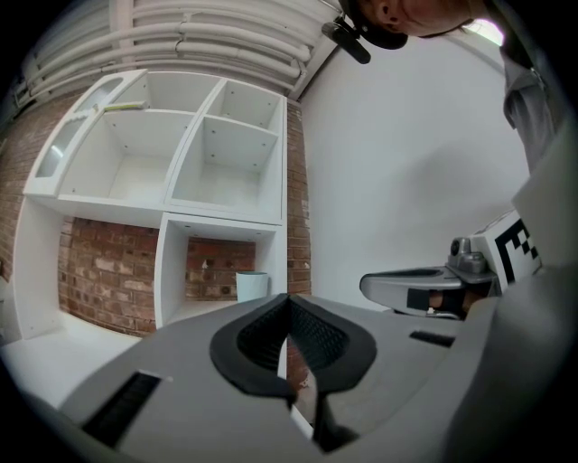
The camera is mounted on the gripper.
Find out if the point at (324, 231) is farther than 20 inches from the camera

yes

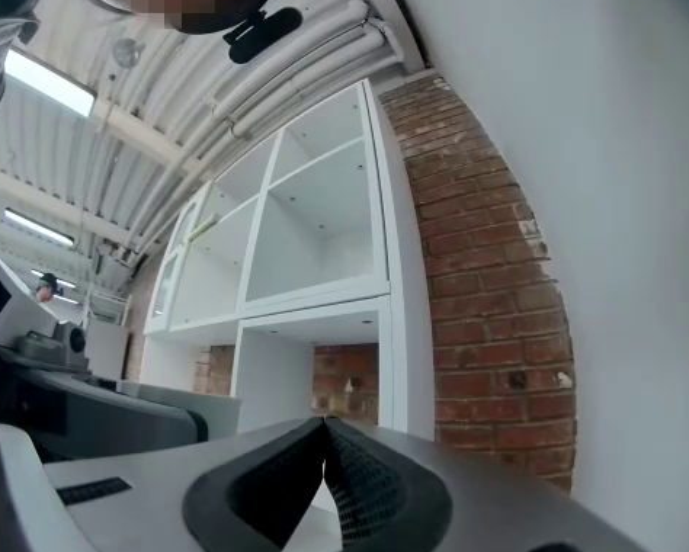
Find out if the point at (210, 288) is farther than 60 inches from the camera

no

